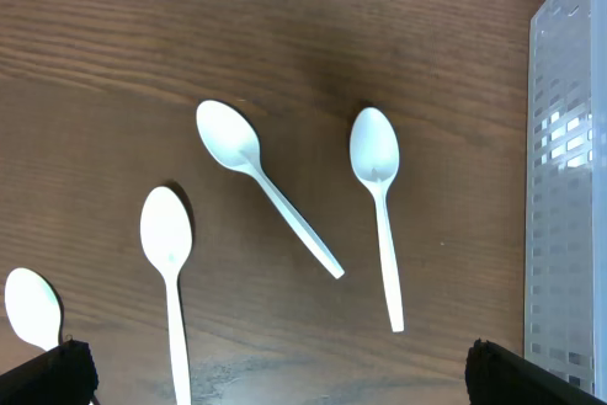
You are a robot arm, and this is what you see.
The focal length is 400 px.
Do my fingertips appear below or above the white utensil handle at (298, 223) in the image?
Below.
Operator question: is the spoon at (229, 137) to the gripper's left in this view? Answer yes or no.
Yes.
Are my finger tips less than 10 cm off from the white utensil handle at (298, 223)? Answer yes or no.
No.
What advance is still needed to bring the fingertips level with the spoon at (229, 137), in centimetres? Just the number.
23.6
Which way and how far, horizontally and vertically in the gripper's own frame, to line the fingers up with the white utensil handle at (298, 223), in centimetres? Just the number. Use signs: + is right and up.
1.8, -6.3
